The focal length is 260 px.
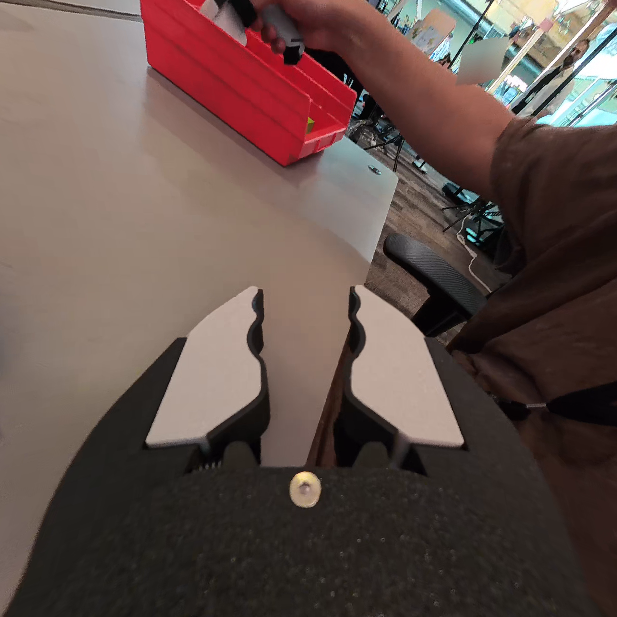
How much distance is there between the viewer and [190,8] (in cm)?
32.5

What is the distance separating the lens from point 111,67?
35.7cm

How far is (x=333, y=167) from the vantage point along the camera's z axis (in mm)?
505

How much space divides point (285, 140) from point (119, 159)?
0.722 ft

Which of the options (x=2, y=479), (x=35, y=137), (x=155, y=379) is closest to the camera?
(x=155, y=379)

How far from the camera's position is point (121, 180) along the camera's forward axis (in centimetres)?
25.7

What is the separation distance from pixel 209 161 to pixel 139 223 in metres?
0.154

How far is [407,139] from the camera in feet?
1.324

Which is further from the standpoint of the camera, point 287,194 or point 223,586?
point 287,194

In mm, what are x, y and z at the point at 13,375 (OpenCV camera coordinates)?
(-165, 37, 146)

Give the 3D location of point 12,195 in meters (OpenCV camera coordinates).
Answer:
(-0.228, -0.088, 0.201)

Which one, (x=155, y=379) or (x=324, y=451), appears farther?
(x=324, y=451)

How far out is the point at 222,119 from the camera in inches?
16.07

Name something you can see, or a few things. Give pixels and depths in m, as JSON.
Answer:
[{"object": "table", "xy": [115, 198], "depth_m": 0.242}]

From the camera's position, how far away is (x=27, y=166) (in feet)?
0.721

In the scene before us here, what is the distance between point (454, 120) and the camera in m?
0.351

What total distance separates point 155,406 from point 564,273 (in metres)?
0.404

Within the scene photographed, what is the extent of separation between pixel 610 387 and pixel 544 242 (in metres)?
0.166
